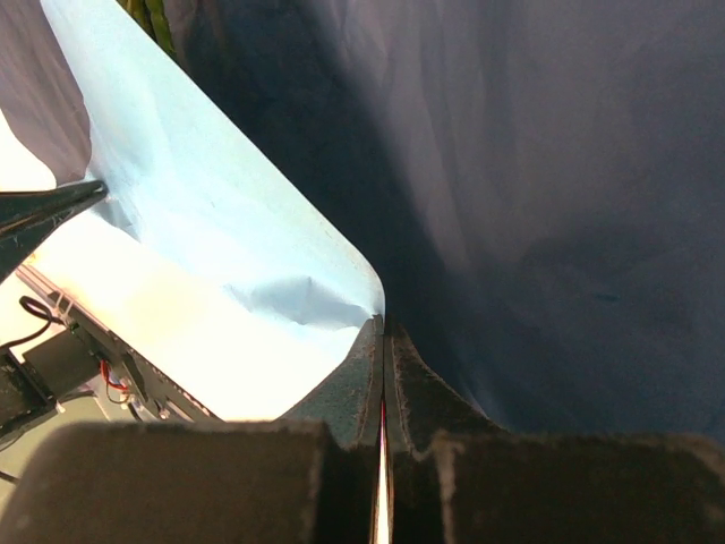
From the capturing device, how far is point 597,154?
93 millimetres

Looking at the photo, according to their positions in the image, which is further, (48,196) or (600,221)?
(48,196)

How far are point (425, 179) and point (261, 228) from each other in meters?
0.080

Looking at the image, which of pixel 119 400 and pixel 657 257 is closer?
pixel 657 257

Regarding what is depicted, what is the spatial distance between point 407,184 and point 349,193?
2.4cm

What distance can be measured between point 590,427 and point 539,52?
0.325 feet

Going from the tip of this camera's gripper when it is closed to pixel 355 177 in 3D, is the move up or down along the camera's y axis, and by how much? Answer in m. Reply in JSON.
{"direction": "up", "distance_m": 0.045}

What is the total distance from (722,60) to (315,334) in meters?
0.161

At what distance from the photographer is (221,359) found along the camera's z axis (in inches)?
12.46

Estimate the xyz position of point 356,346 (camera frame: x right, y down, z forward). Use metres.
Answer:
(-0.001, 0.018, 0.119)

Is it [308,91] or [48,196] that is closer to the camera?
[308,91]

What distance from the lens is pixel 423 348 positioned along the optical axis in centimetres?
16.5

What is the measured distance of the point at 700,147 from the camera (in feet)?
0.262

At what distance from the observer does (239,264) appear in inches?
8.44

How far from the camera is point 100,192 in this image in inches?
11.37

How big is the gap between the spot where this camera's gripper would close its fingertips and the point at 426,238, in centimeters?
3.1

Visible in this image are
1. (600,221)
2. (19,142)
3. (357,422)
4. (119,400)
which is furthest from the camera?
(119,400)

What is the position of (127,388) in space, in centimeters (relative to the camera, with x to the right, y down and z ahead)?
(-26.3, 13.0, 56.1)

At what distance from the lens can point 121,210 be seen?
0.955 ft

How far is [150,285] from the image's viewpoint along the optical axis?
338 mm

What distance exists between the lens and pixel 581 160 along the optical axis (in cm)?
9.6

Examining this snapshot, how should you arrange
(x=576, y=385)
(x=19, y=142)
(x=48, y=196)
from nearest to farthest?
(x=576, y=385) → (x=48, y=196) → (x=19, y=142)

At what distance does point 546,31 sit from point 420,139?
4.1cm

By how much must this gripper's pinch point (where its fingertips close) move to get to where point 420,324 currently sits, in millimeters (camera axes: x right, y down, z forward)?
(12, 0, 10)

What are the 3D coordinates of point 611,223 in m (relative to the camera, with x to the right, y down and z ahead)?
(0.052, -0.010, 0.098)

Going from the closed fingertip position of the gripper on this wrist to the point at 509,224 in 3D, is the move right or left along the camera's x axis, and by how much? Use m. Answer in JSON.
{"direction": "right", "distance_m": 0.029}

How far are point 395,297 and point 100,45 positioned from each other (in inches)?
6.09
